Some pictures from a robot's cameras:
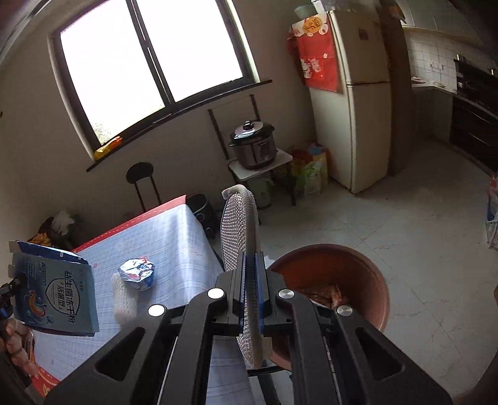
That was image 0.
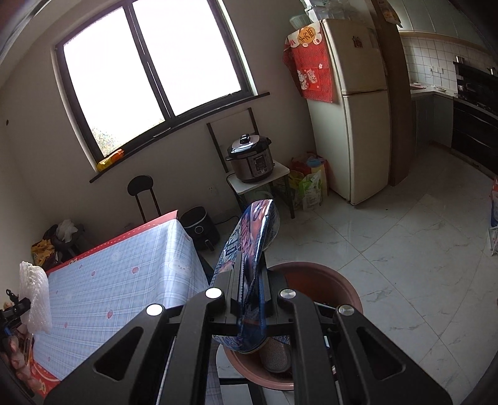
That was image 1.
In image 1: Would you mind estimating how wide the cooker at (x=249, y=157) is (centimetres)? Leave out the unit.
28.4
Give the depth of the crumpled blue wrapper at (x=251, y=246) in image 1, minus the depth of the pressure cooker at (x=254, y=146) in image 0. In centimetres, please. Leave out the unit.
-99.7
